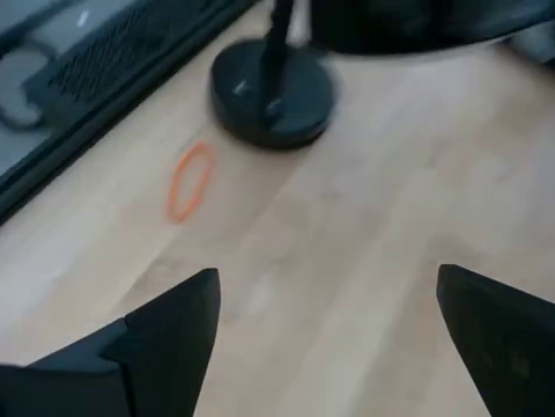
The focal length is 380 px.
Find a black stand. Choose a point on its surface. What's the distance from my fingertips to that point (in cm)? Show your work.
Where the fingertips would meet: pixel (326, 277), depth ~ 11.0 cm
Black stand: pixel (272, 85), depth ~ 34.9 cm
Forward = object depth - fingertip depth = 34.9 - 11.0 = 23.9 cm
Right of the fingertips ~ -2.9 cm
Down from the fingertips ~ -13.7 cm
Distance = sqrt(forward**2 + right**2 + down**2) = sqrt(23.9**2 + (-2.9)**2 + (-13.7)**2) = 27.7 cm
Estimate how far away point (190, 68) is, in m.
0.379
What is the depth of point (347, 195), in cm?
34.7
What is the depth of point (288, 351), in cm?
28.5
